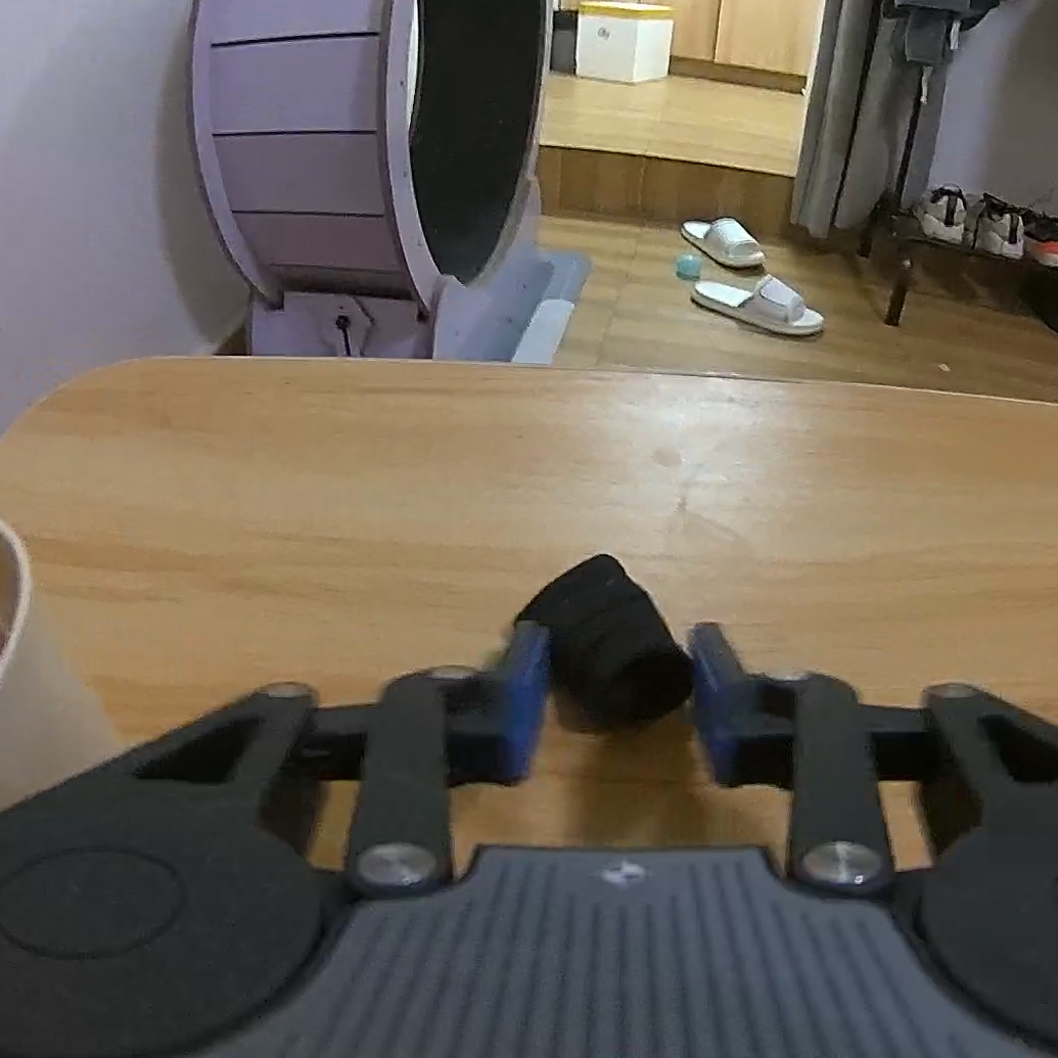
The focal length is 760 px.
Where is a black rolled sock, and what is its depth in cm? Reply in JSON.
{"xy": [614, 651], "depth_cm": 14.9}
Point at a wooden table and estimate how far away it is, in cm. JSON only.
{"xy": [834, 493], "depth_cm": 23.1}
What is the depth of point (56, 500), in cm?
19.8
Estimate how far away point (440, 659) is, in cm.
17.1
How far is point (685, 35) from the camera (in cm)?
287.3
